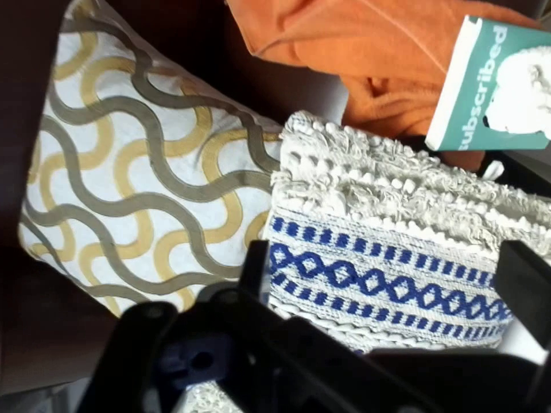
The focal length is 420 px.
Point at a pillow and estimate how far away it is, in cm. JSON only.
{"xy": [145, 208], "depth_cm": 54.9}
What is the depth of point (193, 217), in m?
0.54
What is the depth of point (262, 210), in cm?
54.7
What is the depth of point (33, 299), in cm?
64.1
